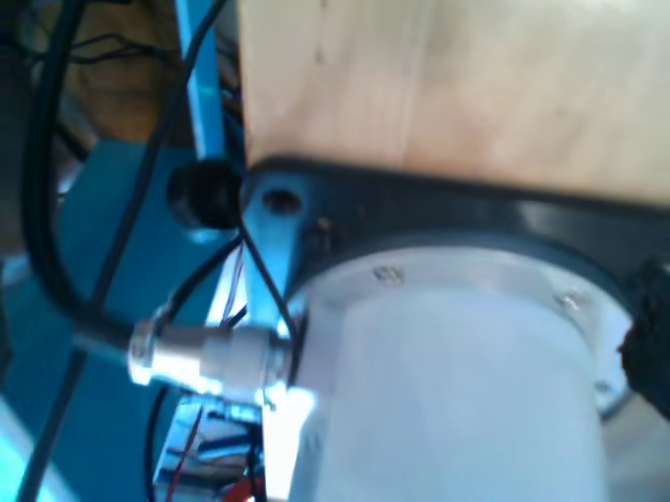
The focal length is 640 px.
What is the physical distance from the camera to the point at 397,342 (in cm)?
17.8

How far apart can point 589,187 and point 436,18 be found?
2.63 inches

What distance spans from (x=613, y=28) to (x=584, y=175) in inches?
1.70

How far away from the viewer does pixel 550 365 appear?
0.582ft

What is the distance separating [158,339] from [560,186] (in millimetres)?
128

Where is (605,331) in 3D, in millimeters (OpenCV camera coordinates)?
(86, 24, 202)

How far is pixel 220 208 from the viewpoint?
19.7 cm

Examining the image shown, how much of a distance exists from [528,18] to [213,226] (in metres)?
0.106

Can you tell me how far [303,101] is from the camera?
0.167 metres

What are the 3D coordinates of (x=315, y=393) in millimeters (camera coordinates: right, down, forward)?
(-5, 40, 184)

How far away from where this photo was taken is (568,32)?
0.143 m

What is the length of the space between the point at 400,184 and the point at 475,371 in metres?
0.055

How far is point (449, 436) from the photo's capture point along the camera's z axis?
0.156 meters

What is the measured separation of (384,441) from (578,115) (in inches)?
3.71

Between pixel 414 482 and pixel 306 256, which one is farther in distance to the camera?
pixel 306 256

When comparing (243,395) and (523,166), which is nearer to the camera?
(523,166)

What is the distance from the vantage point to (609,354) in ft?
0.693

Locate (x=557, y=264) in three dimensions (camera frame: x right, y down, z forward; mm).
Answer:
(64, 3, 182)

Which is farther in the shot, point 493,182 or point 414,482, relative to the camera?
point 493,182

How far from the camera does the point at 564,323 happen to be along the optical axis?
0.194 meters

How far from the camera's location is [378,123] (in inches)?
6.65
